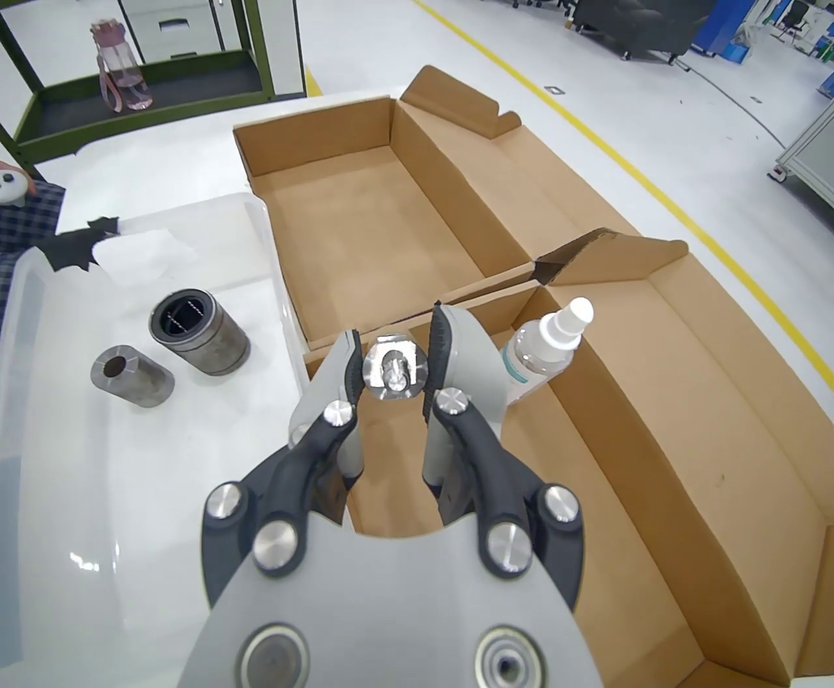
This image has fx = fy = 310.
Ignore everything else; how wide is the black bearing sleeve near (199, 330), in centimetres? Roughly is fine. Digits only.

5

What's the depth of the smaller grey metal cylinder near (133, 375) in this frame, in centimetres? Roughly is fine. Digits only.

23

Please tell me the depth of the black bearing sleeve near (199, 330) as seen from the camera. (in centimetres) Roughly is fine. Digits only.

23

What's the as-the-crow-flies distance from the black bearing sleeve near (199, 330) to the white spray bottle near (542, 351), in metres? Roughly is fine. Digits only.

0.24

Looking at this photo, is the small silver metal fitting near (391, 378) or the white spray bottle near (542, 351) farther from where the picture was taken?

white spray bottle

